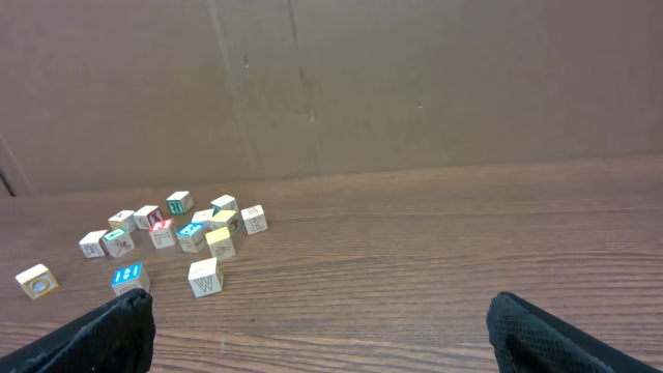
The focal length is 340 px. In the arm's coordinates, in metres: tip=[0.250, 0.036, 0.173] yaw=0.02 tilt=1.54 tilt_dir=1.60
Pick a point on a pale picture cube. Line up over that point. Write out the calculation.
Pale picture cube: at (130, 278)
Where the gripper would land: below the image
Error right in the image ≈ -0.265 m
Error up in the image ≈ 0.234 m
Image right, in the arm's axes = (cos(yaw), sin(yaw)) = (cos(0.02), sin(0.02)) = (1.000, 0.020)
Image up, in the arm's axes = (-sin(yaw), cos(yaw)) = (-0.020, 1.000)
Move = error right * image right + error up * image up = -0.265 * (1.000, 0.020) + 0.234 * (-0.020, 1.000) = (-0.270, 0.229) m
Target = tip + move = (0.250, 0.036) + (-0.270, 0.229) = (-0.020, 0.265) m
Length of the move = sqrt((-0.270)^2 + 0.229^2) = 0.354 m
Lined up before the move (within 0.02 m)? 0.354 >= 0.02, so no
